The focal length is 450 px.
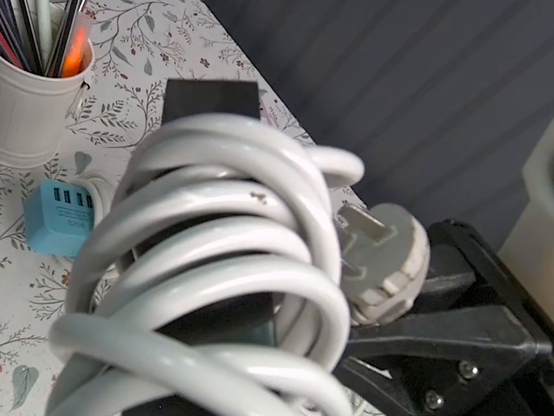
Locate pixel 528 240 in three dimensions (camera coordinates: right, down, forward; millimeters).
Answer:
(99, 14, 208)

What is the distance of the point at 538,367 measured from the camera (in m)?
0.19

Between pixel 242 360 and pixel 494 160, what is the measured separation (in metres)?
0.68

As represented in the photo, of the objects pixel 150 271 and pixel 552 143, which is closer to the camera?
pixel 150 271

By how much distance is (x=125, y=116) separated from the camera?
0.53m

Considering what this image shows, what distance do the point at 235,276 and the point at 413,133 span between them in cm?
68.1

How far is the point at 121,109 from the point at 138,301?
502 millimetres

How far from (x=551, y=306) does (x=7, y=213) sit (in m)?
0.40

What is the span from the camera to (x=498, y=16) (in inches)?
24.78

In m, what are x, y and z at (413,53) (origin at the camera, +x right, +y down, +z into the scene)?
(0.176, -0.195, 0.685)

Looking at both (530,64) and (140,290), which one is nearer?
(140,290)

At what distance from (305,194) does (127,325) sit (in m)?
0.04

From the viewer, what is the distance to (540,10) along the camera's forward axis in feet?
2.00

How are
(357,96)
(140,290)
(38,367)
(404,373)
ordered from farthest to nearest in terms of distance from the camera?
1. (357,96)
2. (38,367)
3. (404,373)
4. (140,290)

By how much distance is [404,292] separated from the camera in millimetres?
158

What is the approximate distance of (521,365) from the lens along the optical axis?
187 millimetres

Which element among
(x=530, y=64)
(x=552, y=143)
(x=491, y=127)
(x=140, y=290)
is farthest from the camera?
(x=491, y=127)

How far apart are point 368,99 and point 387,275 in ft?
2.02

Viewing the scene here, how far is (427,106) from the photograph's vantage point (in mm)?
701

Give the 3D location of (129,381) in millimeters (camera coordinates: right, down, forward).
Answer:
(-24, 27, 70)

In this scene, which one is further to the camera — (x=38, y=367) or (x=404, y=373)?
(x=38, y=367)

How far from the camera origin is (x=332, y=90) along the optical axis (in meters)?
0.76

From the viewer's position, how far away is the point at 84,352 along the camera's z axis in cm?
7.2
